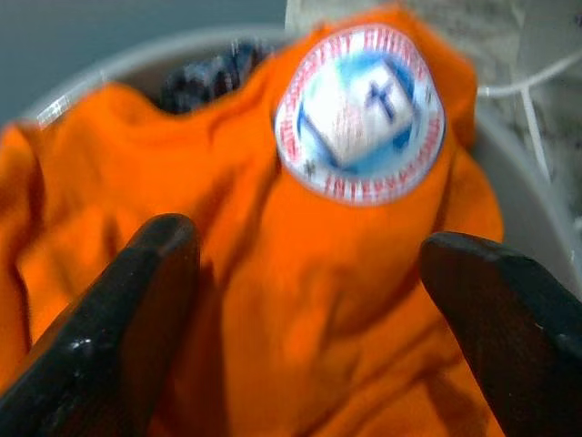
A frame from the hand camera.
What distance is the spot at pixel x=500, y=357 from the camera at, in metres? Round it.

Roughly 0.07 m

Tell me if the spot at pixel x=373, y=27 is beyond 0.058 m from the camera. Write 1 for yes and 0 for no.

1

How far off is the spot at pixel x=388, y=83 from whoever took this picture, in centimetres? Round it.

Roughly 14 cm

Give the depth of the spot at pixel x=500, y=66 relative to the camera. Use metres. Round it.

Roughly 0.98 m

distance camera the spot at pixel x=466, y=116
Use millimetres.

Roughly 173 mm

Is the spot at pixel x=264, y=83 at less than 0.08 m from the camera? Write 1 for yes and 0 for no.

0

